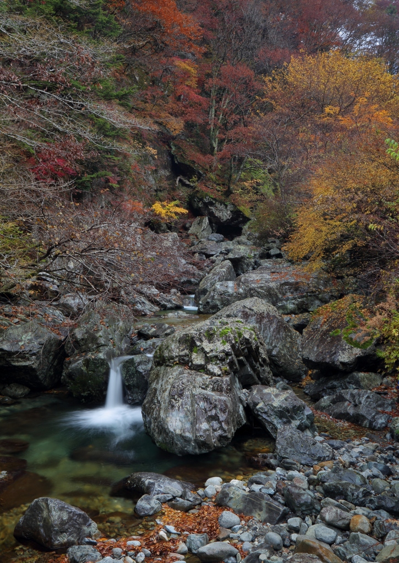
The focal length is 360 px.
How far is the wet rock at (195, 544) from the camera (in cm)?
383.6
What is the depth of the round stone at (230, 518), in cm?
412.5
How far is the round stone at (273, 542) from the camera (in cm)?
374.7
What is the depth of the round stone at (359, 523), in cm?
381.6
